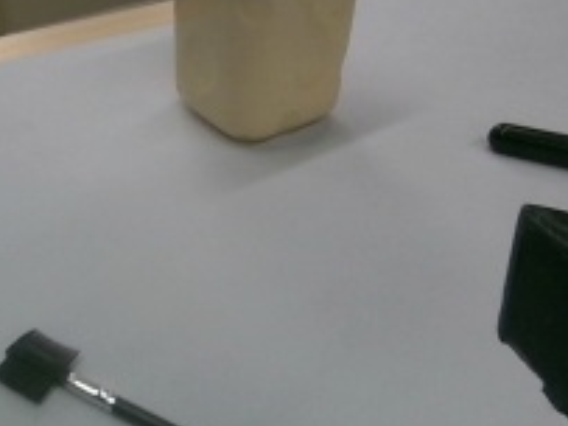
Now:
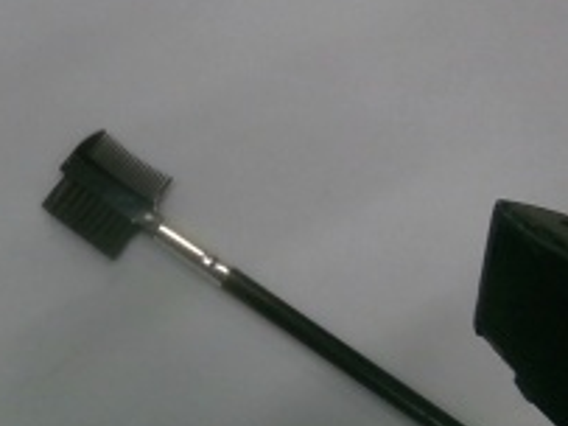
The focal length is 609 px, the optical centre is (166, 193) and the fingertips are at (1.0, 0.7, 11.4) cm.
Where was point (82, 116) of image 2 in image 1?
[22, 323]
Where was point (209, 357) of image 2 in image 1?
out of view
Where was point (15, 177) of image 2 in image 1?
out of view
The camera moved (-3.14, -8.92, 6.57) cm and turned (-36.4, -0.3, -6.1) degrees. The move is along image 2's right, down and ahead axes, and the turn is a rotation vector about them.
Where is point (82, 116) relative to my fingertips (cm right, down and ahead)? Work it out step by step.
In image 1: (22, 323)
Lens distortion: small
Corrected for the turn = (22, 323) rotated by (36.4, 0.3, 6.1) degrees = (22, -100)
Parallax in y = -100 - 116 = -216 px
Pixels from centre = -100 - 193 = -293 px
Depth = (focal length * move down - pixels from centre * move ahead) / parallax = (609 * (-8.92) - (-293) * 6.57) / (-216) = (-5432.28 - (-1925.01)) / (-216) = -3507.27 / (-216) = 16.2 cm
Right of the camera = (x - centre x) * depth / focal length = (82 - 166) * 16.2 / 609 = -2.2 cm
Down from the camera = (y - centre y) * depth / focal length = (116 - 193) * 16.2 / 609 = -2.0 cm
From the fingertips = (right, down, depth) - fingertips = (-2.2, -2.0, 16.2) - (1.0, 0.7, 11.4) = (-3.2, -2.7, 4.8) cm
Between the fingers? no
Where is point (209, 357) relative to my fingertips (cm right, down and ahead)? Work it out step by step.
In image 1: out of view, so can't triangulate
Depth by eye ≈ 14.6 cm
Right of the camera = (x - centre x) * depth / focal length = (209 - 166) * 14.6 / 609 = 1.0 cm
Down from the camera = (y - centre y) * depth / focal length = (357 - 193) * 14.6 / 609 = 3.9 cm
From the fingertips = (right, down, depth) - fingertips = (1.0, 3.9, 14.6) - (1.0, 0.7, 11.4) = (0.0, 3.2, 3.2) cm
Between the fingers? no
